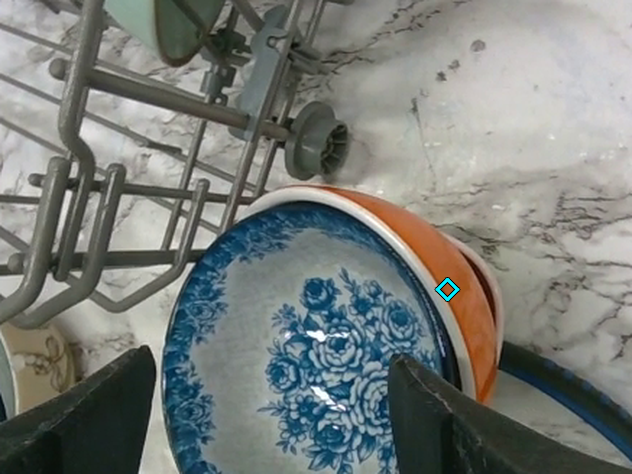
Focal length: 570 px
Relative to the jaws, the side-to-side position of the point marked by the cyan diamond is 50mm to the right.
